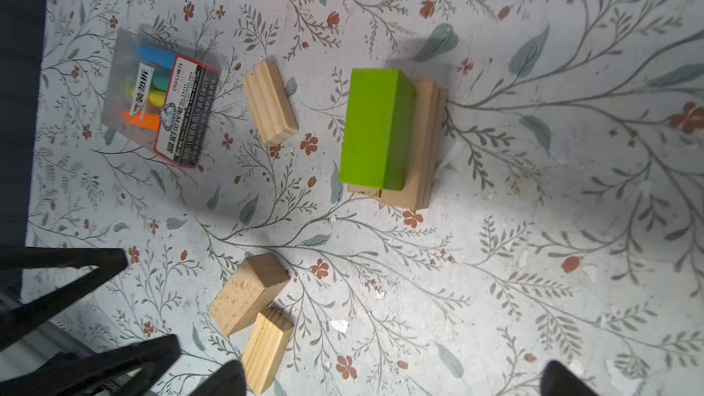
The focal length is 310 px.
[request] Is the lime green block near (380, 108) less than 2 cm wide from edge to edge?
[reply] no
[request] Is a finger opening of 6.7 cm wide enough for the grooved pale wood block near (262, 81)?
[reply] yes
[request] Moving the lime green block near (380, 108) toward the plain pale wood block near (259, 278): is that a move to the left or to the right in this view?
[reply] left
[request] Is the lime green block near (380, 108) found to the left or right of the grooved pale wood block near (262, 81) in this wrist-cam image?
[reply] right
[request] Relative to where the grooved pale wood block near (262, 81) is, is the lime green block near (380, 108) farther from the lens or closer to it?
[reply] closer
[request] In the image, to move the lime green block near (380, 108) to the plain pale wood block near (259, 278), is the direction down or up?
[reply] down
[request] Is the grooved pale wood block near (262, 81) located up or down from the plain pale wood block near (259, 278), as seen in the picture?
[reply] up
